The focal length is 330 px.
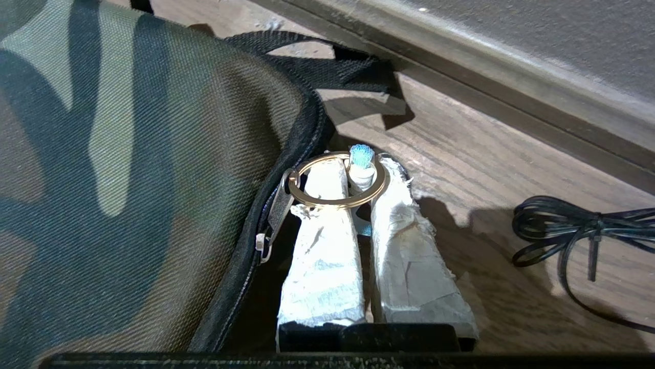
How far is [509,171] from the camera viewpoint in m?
0.254

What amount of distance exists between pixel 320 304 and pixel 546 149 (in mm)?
246

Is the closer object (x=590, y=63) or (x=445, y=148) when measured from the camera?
(x=590, y=63)

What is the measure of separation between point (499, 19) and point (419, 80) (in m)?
0.097

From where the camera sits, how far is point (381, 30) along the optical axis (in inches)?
9.01

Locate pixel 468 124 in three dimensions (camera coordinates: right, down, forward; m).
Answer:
(0.112, -0.049, 0.264)

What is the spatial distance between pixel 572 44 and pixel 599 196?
0.128 m

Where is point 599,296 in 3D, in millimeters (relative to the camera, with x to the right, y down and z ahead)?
(193, 79, 233)

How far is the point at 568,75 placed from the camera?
0.180 metres

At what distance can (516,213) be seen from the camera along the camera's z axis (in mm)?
249

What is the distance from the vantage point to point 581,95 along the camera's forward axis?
18.3 cm

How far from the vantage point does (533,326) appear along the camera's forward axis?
24.3 centimetres

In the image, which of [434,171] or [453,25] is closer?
[453,25]

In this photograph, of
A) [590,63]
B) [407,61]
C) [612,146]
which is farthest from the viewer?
[407,61]

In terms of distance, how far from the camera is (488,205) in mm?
258

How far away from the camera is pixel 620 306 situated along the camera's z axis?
0.230 meters

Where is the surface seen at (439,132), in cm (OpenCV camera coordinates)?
(9.1, -4.3, 27.1)

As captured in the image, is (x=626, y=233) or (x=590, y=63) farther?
(x=626, y=233)

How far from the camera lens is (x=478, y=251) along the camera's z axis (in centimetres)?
25.7

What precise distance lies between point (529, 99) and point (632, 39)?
65mm

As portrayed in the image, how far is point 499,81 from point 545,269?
0.143m

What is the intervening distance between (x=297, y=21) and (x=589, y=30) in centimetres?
22.4

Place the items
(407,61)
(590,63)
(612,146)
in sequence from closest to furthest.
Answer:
(590,63) → (612,146) → (407,61)
